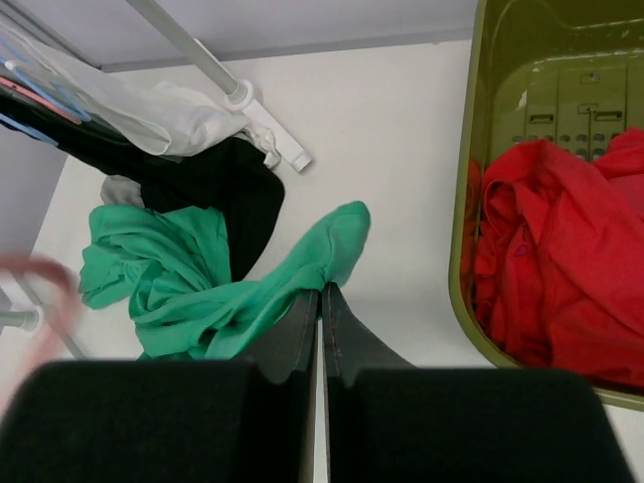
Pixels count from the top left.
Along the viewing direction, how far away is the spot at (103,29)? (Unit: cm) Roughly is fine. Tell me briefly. 73 cm from the camera.
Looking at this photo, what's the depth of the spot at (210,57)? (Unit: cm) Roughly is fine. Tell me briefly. Its depth is about 55 cm.
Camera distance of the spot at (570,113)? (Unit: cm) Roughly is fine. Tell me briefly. That's 45 cm.
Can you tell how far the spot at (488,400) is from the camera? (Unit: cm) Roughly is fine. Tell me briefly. 3 cm or so.
